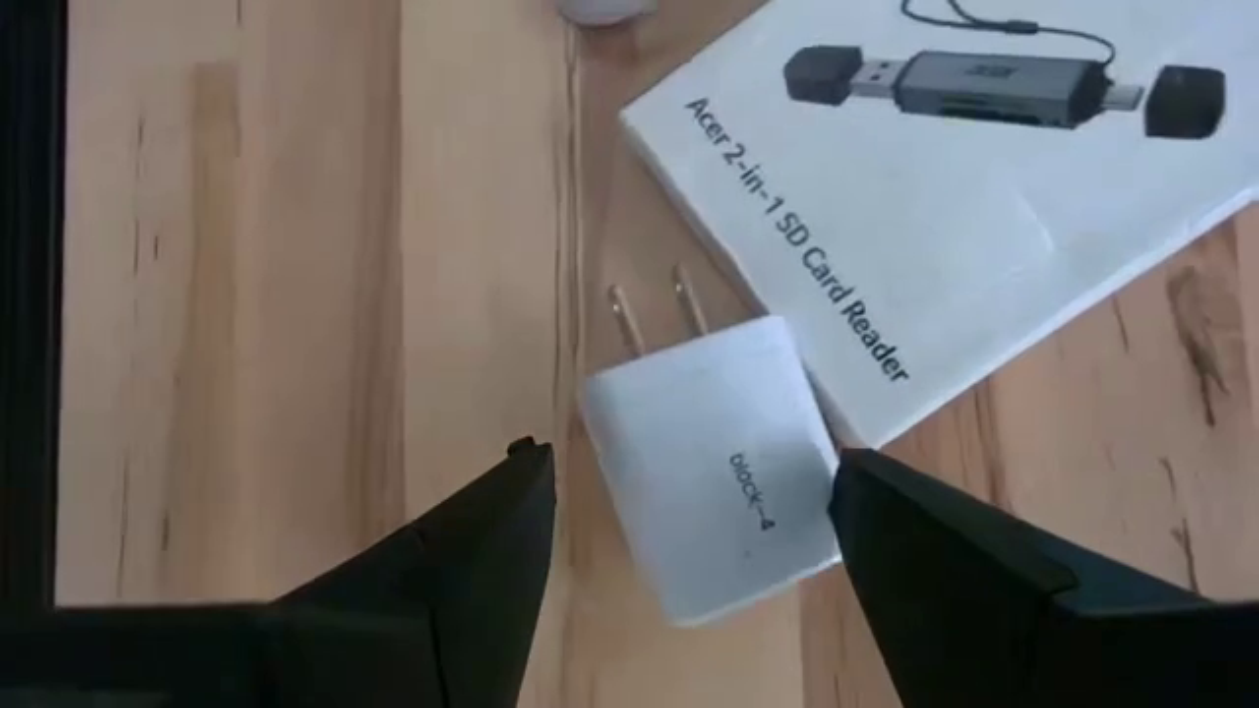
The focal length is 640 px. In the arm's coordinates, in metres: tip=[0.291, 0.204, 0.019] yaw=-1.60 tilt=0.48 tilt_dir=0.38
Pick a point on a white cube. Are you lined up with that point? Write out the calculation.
White cube: at (711, 469)
Where the gripper would land: (701, 464)
Offset right in the image: about 0.002 m
Offset up in the image: about -0.001 m
Image right, in the arm's axes = (cos(yaw), sin(yaw)) = (cos(-1.60), sin(-1.60)) = (-0.029, -1.000)
Image up, in the arm's axes = (-sin(yaw), cos(yaw)) = (1.000, -0.029)
Move = offset right * image right + offset up * image up = 0.002 * (-0.029, -1.000) + (-0.001) * (1.000, -0.029) = (-0.001, -0.002) m
New position = tip + move = (0.291, 0.204) + (-0.001, -0.002) = (0.290, 0.202) m
Length of the move = sqrt((-0.001)^2 + (-0.002)^2) = 0.002 m
Lined up (within 0.02 m)? 0.002 < 0.02, so yes
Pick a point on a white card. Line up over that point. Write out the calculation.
White card: at (945, 217)
Where the gripper would land: (701, 464)
Offset right in the image: about 0.044 m
Offset up in the image: about 0.045 m
Image right, in the arm's axes = (cos(yaw), sin(yaw)) = (cos(-1.60), sin(-1.60)) = (-0.029, -1.000)
Image up, in the arm's axes = (-sin(yaw), cos(yaw)) = (1.000, -0.029)
Move = offset right * image right + offset up * image up = 0.044 * (-0.029, -1.000) + 0.045 * (1.000, -0.029) = (0.044, -0.045) m
New position = tip + move = (0.291, 0.204) + (0.044, -0.045) = (0.335, 0.159) m
Length of the move = sqrt(0.044^2 + (-0.045)^2) = 0.063 m
Lined up already (within 0.02 m)? 0.063 >= 0.02, so no
